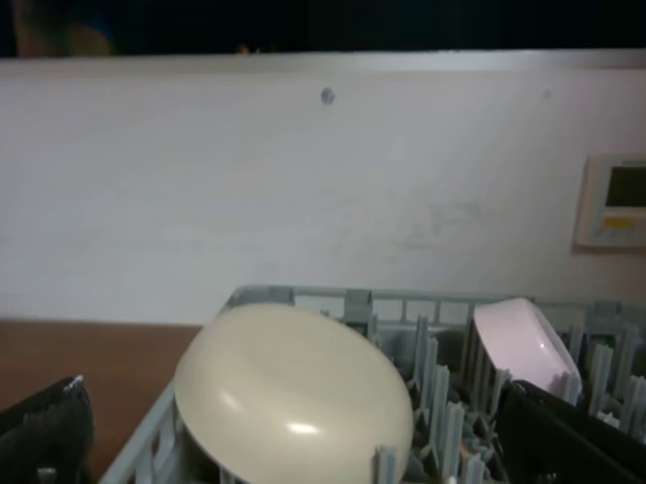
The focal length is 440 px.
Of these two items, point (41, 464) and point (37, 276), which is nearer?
point (41, 464)

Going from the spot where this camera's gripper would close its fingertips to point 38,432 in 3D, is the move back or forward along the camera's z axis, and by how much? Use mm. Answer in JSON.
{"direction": "back", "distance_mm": 22}

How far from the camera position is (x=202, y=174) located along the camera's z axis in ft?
2.016

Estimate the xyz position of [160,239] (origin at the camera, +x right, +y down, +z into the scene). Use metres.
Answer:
(-0.243, -0.003, 0.637)

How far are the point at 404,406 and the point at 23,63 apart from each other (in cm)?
65.3

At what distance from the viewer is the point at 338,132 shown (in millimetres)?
601

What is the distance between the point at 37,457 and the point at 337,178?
0.562 meters

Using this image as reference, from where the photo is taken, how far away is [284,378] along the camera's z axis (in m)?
0.319

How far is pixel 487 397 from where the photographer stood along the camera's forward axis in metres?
0.446

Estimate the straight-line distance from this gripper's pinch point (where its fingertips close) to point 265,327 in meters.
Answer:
0.279

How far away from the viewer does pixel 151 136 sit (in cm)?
60.1

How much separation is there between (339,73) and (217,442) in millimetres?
474

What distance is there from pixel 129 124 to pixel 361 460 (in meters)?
0.528

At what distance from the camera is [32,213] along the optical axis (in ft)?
2.058

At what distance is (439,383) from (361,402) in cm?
10.1

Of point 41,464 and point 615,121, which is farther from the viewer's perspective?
point 615,121

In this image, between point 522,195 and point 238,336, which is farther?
point 522,195

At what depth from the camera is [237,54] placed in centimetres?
57.8

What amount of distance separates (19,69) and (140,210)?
25.4cm

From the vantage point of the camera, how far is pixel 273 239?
63.8cm

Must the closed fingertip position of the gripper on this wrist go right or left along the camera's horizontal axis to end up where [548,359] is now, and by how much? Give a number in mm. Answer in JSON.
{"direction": "right", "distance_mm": 207}

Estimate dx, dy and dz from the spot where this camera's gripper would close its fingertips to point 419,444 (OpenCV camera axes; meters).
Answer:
(0.096, 0.155, 0.320)

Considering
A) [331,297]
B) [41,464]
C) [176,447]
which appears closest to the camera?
[41,464]

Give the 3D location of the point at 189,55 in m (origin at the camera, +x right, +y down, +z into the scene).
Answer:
(-0.184, -0.256, 0.586)

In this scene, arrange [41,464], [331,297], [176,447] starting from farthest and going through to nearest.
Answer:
[331,297]
[176,447]
[41,464]

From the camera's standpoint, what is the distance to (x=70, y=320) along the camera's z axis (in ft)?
2.201

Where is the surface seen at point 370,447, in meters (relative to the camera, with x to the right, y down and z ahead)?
(0.032, 0.140, 0.300)
